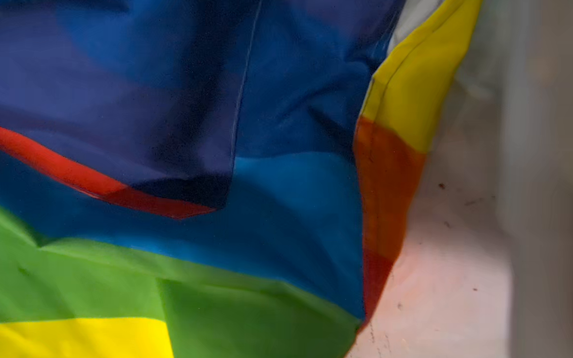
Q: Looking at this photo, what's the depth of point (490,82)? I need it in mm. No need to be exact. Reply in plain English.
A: 196 millimeters or so.
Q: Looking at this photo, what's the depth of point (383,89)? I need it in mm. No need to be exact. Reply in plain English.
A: 185 millimeters or so.
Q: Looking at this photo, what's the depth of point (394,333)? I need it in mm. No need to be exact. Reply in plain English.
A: 182 millimeters or so.
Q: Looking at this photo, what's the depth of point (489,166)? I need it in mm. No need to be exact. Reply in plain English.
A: 189 millimeters or so.
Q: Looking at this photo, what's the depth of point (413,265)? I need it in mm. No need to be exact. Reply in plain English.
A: 187 millimeters or so.
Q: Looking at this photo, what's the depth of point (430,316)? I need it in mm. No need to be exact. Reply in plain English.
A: 181 millimeters or so.
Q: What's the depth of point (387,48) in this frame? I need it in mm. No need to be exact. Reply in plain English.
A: Somewhere near 186 millimeters.
